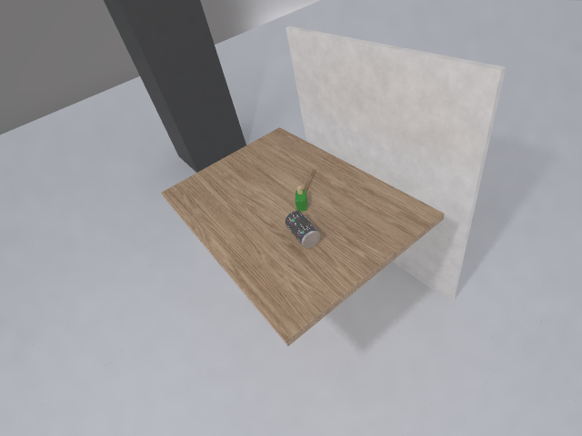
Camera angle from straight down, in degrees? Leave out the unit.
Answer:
47
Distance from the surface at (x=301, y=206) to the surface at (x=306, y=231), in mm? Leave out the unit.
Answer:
172
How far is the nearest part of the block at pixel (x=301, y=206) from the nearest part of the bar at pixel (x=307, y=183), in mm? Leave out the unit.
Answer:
22
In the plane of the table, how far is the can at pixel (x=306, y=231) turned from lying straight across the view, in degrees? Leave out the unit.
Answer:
63
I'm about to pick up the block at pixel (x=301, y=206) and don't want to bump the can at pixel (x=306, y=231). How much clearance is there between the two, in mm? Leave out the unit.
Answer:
53
